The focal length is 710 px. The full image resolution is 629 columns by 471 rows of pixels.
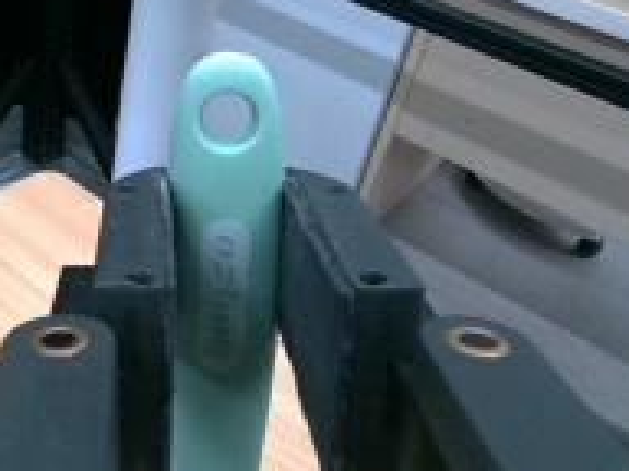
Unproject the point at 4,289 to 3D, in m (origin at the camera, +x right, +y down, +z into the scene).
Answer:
(-0.265, 0.048, 0.580)

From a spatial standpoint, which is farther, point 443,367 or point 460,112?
point 460,112

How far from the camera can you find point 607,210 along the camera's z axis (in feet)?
4.742

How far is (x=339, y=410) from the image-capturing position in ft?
0.272

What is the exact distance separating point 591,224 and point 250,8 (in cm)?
81.6

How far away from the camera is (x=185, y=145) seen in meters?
0.100

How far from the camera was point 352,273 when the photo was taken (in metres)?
0.080

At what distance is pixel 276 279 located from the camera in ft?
0.379

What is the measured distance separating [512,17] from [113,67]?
0.865 metres

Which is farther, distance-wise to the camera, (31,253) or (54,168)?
(54,168)

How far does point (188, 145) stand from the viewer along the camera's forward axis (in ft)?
0.323

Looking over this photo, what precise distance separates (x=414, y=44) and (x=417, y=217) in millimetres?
590

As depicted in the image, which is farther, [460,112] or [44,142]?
[44,142]

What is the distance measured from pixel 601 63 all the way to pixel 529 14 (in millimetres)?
335

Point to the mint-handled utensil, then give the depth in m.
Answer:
(224, 266), 0.107 m

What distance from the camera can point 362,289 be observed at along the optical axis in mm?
77

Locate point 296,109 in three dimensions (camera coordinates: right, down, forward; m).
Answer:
(-0.045, -0.288, 1.637)

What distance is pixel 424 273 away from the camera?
1.766 metres
